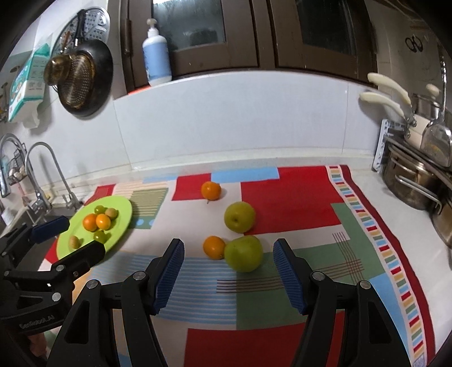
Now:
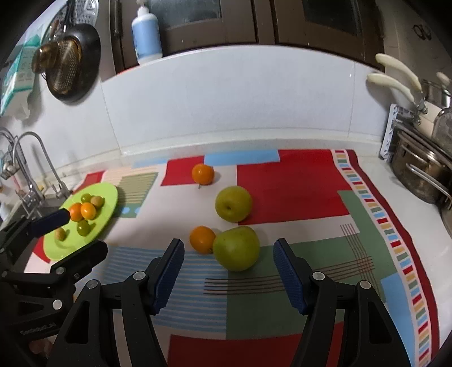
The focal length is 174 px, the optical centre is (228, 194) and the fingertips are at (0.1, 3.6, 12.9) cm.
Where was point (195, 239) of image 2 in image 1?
[207, 247]
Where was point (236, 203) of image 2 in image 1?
[242, 216]
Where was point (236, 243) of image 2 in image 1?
[243, 249]
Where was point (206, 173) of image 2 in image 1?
[214, 189]
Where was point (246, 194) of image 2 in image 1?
[250, 208]
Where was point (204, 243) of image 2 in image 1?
[216, 250]
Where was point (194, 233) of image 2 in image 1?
[206, 241]
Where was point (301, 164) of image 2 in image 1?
[298, 180]
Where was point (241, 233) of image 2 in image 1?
[247, 241]
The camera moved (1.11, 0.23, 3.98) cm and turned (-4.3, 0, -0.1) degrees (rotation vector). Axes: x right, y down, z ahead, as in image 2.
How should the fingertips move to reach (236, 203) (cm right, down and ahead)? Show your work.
Match in image 1: (242, 216)
Lens distortion: small
Corrected for the turn = (242, 216) rotated by (4.3, 0, 0.1) degrees = (242, 203)
Disparity in x = 242 - 236 = 6 px, too small to triangulate
Estimated depth ≈ 21.8 cm
Right of the camera = (x - centre x) × depth / focal length = (236 - 228) × 21.8 / 174 = 1.0 cm
Down from the camera = (y - centre y) × depth / focal length = (203 - 194) × 21.8 / 174 = 1.1 cm
Offset = (right, down, depth) - fingertips = (1.0, 1.1, 21.8) - (0.1, 3.6, 12.9) = (0.9, -2.5, 8.9) cm
Between the fingers? no
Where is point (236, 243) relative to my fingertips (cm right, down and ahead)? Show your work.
Match in image 1: (243, 249)
Lens distortion: small
Corrected for the turn = (243, 249) rotated by (4.3, 0, 0.1) degrees = (243, 235)
Disparity in y = 235 - 243 = -8 px, too small to triangulate
Estimated depth ≈ 16.5 cm
Right of the camera ≈ 0.8 cm
Down from the camera ≈ 4.9 cm
Offset = (right, down, depth) - fingertips = (0.8, 4.9, 16.5) - (0.1, 3.6, 12.9) = (0.7, 1.3, 3.6) cm
Between the fingers? no
